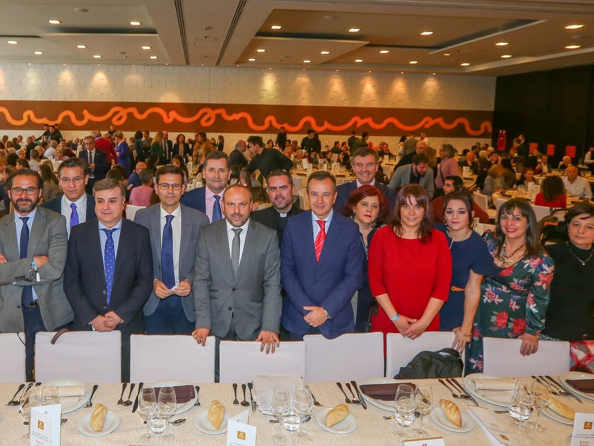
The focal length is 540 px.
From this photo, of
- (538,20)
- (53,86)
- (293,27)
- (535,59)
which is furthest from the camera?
(53,86)

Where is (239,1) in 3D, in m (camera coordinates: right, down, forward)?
(-0.82, -3.14, 7.67)

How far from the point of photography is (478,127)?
2260cm

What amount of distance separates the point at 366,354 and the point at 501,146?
20.0m

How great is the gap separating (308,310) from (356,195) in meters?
1.02

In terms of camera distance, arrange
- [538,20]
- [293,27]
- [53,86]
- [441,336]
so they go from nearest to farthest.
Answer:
[441,336], [538,20], [293,27], [53,86]

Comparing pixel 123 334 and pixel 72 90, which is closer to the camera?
pixel 123 334

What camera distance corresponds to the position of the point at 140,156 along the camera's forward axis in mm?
16555

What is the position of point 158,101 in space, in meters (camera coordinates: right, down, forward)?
(-5.21, -4.56, 20.01)

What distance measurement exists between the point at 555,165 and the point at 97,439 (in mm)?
19787

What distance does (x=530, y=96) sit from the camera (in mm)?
20462

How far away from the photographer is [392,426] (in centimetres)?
256

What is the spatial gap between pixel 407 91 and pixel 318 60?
5.78 metres

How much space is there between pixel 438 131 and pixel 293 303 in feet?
64.2

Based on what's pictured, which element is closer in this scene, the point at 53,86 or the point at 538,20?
the point at 538,20

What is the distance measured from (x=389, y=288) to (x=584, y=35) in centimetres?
1026

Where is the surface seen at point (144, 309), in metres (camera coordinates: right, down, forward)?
(-1.15, 0.65, 3.99)

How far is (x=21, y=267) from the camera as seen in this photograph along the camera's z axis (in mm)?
3334

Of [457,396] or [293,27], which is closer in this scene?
[457,396]

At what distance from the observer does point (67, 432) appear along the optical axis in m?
2.34

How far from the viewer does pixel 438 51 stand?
15067 mm

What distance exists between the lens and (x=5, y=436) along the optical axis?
2256mm

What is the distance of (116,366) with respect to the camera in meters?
3.26
